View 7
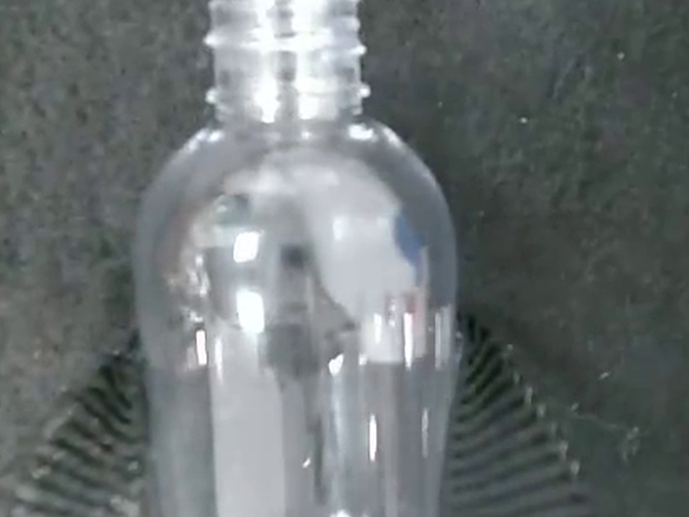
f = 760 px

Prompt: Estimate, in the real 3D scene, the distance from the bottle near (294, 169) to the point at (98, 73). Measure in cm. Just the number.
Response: 3.4

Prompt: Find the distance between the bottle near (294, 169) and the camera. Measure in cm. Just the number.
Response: 12.8

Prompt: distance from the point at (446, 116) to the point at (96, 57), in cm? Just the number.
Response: 5.4

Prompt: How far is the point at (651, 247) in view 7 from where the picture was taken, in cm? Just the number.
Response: 12.8

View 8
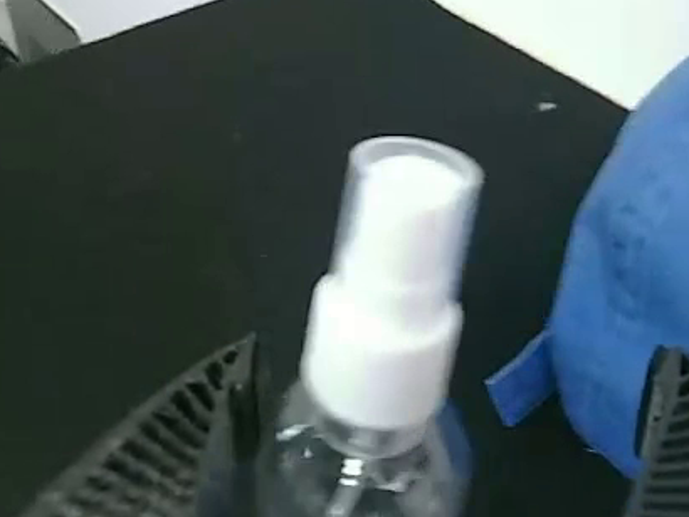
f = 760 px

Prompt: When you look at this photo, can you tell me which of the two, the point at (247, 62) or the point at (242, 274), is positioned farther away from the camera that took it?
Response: point at (247, 62)

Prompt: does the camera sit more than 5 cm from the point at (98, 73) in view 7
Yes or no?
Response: Yes.

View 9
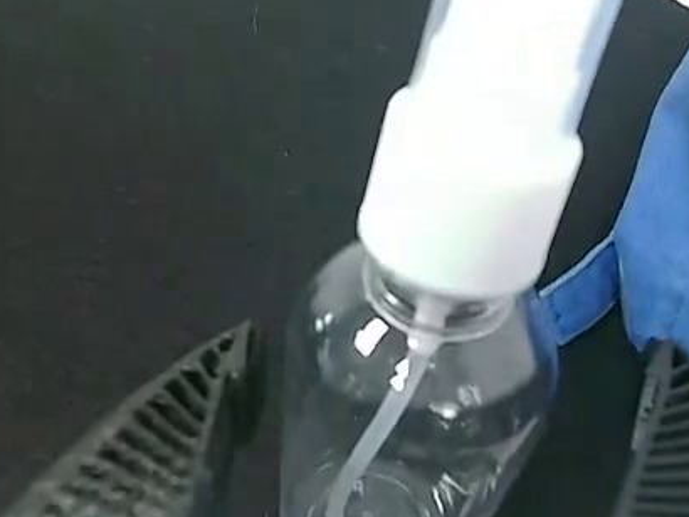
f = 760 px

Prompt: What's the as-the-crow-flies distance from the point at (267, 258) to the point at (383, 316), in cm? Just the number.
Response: 12.6

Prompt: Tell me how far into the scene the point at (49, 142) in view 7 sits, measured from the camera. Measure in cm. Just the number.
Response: 11.7

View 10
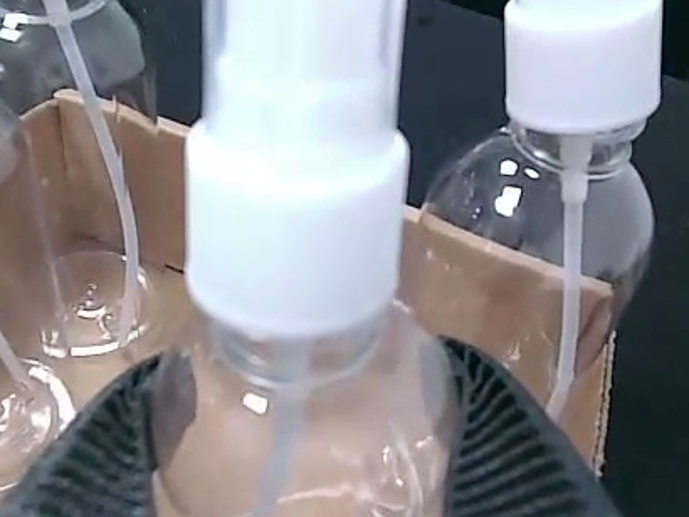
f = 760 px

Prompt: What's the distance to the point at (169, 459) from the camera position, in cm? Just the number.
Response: 10.5

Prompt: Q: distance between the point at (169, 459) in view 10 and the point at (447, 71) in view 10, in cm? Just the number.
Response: 24.1

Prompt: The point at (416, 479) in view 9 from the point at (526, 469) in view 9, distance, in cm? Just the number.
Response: 8.2

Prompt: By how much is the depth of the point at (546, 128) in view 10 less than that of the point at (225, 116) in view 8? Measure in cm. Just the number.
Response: 20.8

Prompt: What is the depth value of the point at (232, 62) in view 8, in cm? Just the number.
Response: 35.7

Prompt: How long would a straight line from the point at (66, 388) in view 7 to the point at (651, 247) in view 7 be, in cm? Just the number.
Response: 9.9

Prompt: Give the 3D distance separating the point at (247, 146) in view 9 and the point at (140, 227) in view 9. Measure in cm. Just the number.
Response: 4.6

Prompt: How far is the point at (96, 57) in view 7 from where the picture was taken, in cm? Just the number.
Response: 11.4

